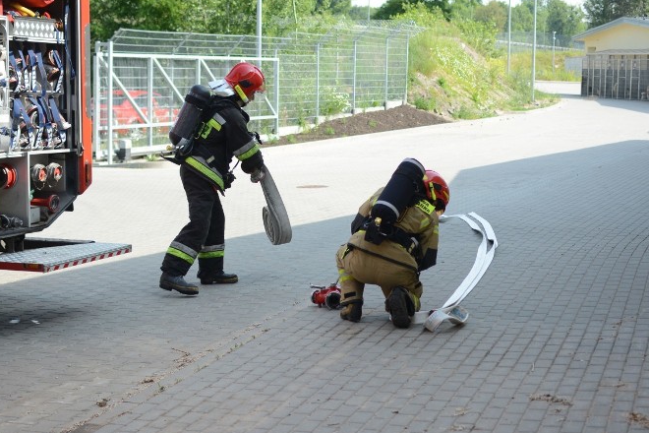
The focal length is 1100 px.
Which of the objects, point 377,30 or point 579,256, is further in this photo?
point 377,30

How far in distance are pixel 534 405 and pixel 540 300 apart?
2.91m

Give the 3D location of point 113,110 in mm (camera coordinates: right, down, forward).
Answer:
(-4007, -2009, 20983)

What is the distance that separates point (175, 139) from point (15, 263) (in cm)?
196

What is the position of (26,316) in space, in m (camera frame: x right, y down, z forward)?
(-2.25, 0.75, 8.33)

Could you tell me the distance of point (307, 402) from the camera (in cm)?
597

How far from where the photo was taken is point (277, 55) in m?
26.9

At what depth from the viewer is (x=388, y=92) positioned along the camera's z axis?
35119 mm

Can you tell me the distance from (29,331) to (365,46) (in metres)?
25.8

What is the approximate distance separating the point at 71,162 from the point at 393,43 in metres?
27.1

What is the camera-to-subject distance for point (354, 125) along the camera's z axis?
30369 millimetres

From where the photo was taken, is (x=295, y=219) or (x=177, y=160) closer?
(x=177, y=160)

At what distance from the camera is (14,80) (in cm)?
820

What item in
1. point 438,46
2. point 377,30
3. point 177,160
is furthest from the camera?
point 438,46

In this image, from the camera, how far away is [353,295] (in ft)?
25.8

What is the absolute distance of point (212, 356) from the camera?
6998 millimetres

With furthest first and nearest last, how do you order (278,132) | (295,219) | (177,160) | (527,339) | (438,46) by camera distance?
1. (438,46)
2. (278,132)
3. (295,219)
4. (177,160)
5. (527,339)

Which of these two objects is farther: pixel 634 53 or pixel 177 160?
pixel 634 53

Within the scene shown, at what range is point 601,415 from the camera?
5570 millimetres

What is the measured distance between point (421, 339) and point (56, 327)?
104 inches

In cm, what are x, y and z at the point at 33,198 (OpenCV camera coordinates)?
(-224, -14, 852)

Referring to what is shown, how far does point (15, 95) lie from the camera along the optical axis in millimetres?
8259

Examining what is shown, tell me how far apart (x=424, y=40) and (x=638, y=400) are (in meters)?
35.4
